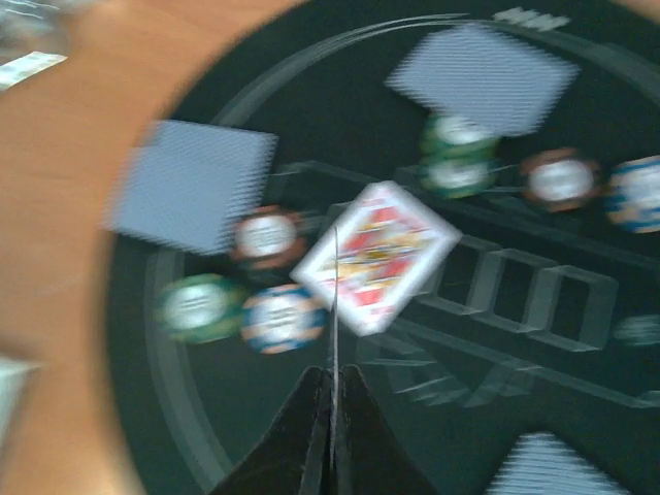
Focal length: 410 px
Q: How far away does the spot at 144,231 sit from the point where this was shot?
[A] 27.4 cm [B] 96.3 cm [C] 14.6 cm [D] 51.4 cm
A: [A]
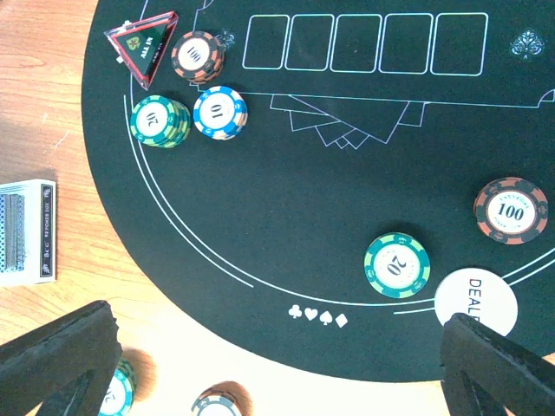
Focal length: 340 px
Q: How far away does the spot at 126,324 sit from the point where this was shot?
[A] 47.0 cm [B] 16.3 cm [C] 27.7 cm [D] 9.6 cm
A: [C]
